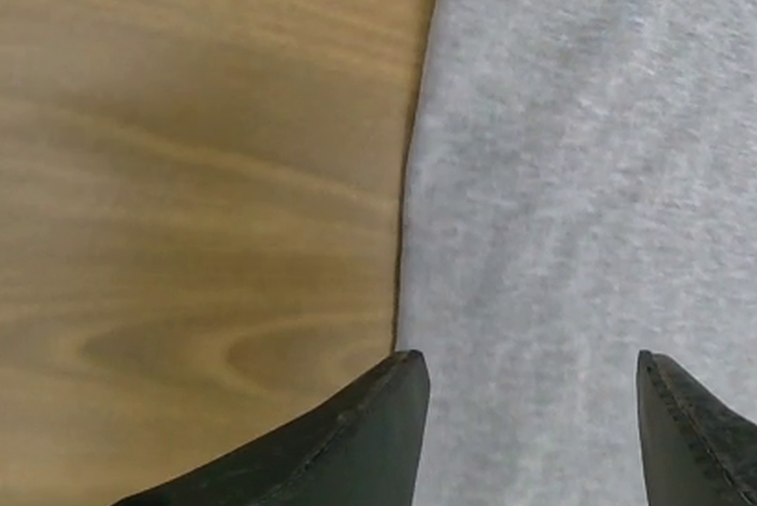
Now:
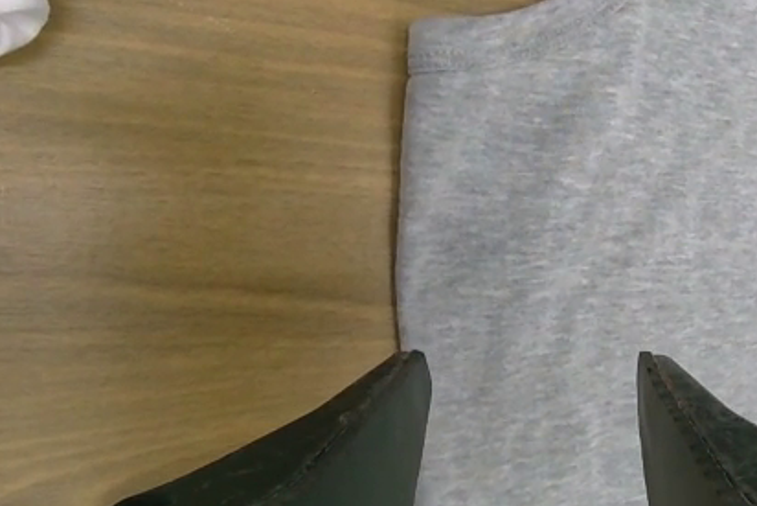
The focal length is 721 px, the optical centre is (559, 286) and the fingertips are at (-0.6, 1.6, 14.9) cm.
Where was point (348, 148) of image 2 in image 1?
[375, 32]
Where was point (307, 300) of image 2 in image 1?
[316, 177]
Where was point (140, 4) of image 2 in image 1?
out of view
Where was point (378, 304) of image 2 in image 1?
[386, 194]
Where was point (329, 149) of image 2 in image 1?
[356, 31]
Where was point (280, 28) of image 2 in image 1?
out of view
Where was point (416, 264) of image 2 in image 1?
[428, 159]
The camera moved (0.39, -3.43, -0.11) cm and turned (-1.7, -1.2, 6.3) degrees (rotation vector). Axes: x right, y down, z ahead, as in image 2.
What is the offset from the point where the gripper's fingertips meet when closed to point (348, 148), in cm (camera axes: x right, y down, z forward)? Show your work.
Same point in image 1: (375, 32)
Lens distortion: small
Corrected for the turn = (375, 32) rotated by (1.7, 1.2, -6.3) degrees = (361, 30)
Shift in y = 30 - 148 = -118 px
Pixels from centre = 30 - 286 = -256 px
Depth = (focal length × move down - pixels from centre × move ahead) / shift = (721 × (-3.43) - (-256) × (-0.11)) / (-118) = (-2473.03 - 28.16) / (-118) = -2501.19 / (-118) = 21.2 cm
Right of the camera = (x - centre x) × depth / focal length = (348 - 559) × 21.2 / 721 = -6.2 cm
Down from the camera = (y - centre y) × depth / focal length = (148 - 286) × 21.2 / 721 = -4.1 cm
From the fingertips = (right, down, depth) - fingertips = (-6.2, -4.1, 21.2) - (-0.6, 1.6, 14.9) = (-5.6, -5.7, 6.3) cm
Is that point where the fingertips would close? no
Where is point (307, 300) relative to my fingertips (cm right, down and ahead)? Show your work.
Same point in image 1: (316, 177)
Lens distortion: small
Corrected for the turn = (316, 177) rotated by (1.7, 1.2, -6.3) degrees = (320, 182)
Shift in y = 182 - 300 = -118 px
Pixels from centre = 182 - 286 = -104 px
Depth = (focal length × move down - pixels from centre × move ahead) / shift = (721 × (-3.43) - (-104) × (-0.11)) / (-118) = (-2473.03 - 11.44) / (-118) = -2484.47 / (-118) = 21.1 cm
Right of the camera = (x - centre x) × depth / focal length = (307 - 559) × 21.1 / 721 = -7.4 cm
Down from the camera = (y - centre y) × depth / focal length = (300 - 286) × 21.1 / 721 = 0.4 cm
From the fingertips = (right, down, depth) - fingertips = (-7.4, 0.4, 21.1) - (-0.6, 1.6, 14.9) = (-6.8, -1.2, 6.2) cm
Is that point where the fingertips would close? no
